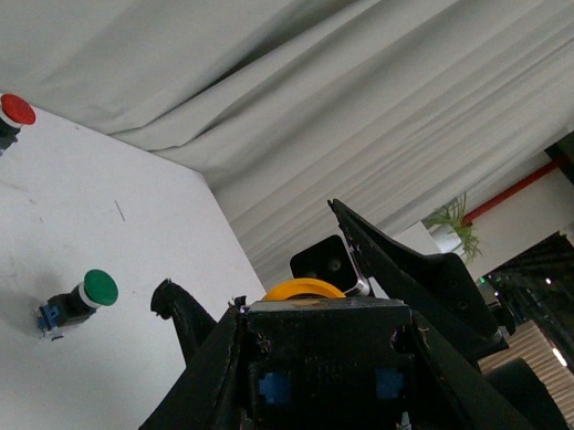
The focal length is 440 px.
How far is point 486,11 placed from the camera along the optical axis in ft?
2.871

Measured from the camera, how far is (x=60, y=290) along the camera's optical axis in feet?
1.494

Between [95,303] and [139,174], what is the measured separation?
1.357 ft

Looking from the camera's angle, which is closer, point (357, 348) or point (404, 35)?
point (357, 348)

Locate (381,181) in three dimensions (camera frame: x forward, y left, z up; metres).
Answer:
(1.414, -0.299, 0.106)

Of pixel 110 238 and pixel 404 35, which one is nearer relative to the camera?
pixel 110 238

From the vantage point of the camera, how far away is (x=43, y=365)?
388 mm

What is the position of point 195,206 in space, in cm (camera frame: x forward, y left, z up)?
(90.0, 18.8, 1.8)

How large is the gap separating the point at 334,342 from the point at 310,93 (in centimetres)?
80.6

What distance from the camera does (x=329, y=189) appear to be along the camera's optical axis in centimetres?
128.0

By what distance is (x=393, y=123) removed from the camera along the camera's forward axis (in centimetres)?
107.4

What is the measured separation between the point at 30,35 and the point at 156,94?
0.217 m

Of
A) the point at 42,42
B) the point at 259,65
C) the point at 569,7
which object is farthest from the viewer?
the point at 569,7

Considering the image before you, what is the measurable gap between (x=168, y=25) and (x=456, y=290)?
1.686ft

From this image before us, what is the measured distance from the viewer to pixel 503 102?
133.4cm

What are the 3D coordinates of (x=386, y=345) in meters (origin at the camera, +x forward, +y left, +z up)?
(0.086, -0.019, -0.025)

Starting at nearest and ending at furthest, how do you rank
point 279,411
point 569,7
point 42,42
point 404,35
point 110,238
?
point 279,411 → point 42,42 → point 110,238 → point 404,35 → point 569,7

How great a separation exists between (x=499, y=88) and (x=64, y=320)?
1203mm

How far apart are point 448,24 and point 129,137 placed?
666mm

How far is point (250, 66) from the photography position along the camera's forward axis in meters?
0.724

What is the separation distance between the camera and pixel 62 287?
1.510 feet

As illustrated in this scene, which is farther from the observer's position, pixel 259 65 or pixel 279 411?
pixel 259 65

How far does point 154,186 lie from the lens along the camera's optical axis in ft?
2.593
